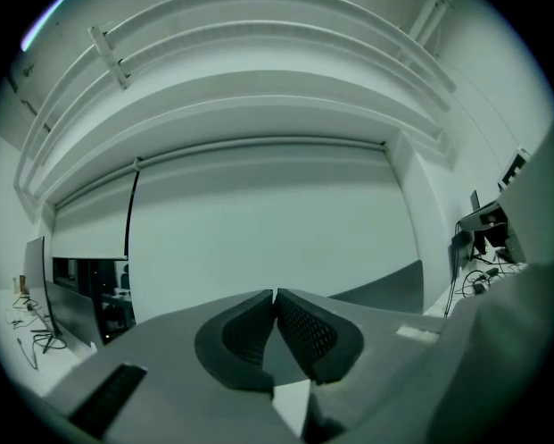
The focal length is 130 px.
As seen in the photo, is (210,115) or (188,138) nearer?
(210,115)

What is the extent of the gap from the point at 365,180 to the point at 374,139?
1.309 feet

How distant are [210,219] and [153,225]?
1.067 feet

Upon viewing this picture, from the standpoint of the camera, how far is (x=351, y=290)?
0.304 m

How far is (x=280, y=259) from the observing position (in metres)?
0.569

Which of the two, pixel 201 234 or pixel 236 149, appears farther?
pixel 236 149

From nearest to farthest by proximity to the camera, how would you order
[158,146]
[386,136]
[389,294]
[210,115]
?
[389,294] < [210,115] < [158,146] < [386,136]

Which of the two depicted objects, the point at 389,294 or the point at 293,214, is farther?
the point at 293,214

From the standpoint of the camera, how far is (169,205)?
1.894 feet

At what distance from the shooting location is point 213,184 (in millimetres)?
623

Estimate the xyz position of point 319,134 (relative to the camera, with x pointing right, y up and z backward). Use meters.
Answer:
(0.267, 0.546, -0.736)

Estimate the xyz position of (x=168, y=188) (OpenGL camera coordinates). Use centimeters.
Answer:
(-58.2, 18.1, -59.7)

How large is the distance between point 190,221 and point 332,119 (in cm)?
92.7

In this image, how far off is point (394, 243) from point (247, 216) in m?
0.843

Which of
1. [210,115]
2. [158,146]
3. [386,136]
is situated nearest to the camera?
[210,115]

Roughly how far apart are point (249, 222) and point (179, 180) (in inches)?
18.00

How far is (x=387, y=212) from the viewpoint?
68.8cm

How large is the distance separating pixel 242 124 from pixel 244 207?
449 mm

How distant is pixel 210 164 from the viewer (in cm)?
64.8

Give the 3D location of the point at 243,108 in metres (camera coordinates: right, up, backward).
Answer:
(-0.157, 0.542, -0.523)

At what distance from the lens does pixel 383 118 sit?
24.87 inches

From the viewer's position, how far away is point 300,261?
0.575 m

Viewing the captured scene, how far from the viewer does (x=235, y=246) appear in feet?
1.854
